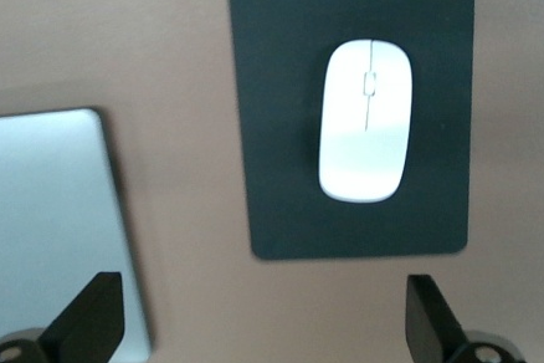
Estimate the sideways and vertical offset of the white mouse at [367, 111] from the gripper's line of sight. Answer in a sentence.
Answer: Shift 2.3 inches to the right and 2.1 inches up.
how much further forward from the jaw tips to the silver laptop at [8, 216]
Tell me briefly.
Answer: Around 7.5 inches to go.
In which lateral direction, left or right, does the silver laptop at [8, 216] sit relative to the gripper? Answer in a sentence.
Answer: I'd say left.
remaining fingertip advance to the white mouse at [367, 111]? Tell me briefly.
Answer: Around 6.2 inches forward.
